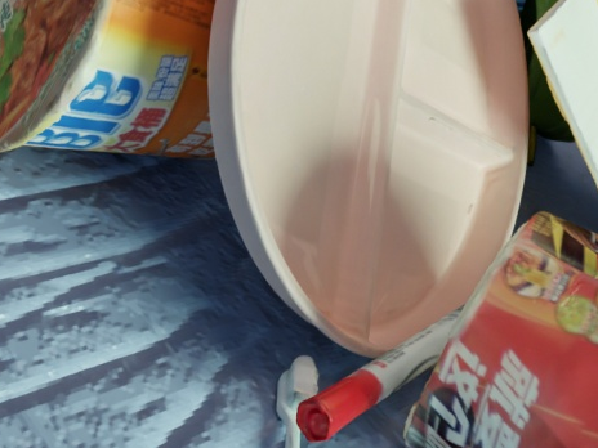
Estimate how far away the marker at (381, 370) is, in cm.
48.7
